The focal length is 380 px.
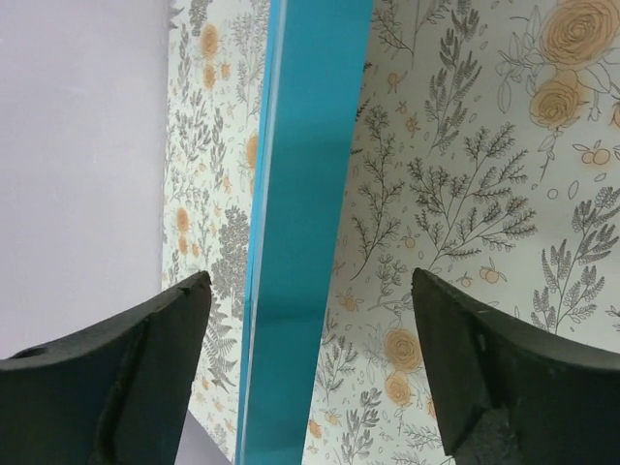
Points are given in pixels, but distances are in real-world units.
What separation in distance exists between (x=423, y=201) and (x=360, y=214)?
0.06 meters

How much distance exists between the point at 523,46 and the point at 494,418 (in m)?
0.24

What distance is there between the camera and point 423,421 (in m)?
0.33

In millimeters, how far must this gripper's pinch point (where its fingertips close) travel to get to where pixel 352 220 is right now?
212

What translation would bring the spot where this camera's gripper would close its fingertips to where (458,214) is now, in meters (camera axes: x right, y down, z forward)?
(0.109, -0.034, 0.134)

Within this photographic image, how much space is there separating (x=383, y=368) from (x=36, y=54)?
0.55 metres

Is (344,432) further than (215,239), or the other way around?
(215,239)

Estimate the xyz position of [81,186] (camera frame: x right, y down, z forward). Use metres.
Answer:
(-0.340, -0.068, 0.546)

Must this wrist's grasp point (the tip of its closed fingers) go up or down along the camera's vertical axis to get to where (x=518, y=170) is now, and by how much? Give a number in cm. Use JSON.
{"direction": "up", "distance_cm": 6.2}

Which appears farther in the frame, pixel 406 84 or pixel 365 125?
pixel 365 125

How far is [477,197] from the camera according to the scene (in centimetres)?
27.2

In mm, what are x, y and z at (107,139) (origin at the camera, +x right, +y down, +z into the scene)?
(-305, -137, 550)

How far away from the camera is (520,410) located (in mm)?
73

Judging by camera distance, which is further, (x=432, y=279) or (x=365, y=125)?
(x=365, y=125)

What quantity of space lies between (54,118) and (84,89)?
55mm

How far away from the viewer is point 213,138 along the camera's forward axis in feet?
1.64

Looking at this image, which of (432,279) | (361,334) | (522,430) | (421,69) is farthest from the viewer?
(361,334)

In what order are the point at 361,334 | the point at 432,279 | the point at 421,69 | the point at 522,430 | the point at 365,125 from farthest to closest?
1. the point at 361,334
2. the point at 365,125
3. the point at 421,69
4. the point at 432,279
5. the point at 522,430

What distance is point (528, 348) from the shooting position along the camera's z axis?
7.6 centimetres

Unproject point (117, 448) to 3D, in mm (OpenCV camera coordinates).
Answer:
(-42, 46, 80)

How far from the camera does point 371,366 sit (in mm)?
362

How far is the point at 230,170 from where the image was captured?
485mm

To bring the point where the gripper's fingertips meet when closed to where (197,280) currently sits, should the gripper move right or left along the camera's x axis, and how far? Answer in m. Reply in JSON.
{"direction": "left", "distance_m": 0.040}

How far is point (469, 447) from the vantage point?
0.10m

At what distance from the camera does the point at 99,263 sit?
0.60m

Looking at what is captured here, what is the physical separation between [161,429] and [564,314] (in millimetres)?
246

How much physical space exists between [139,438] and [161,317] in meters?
0.03
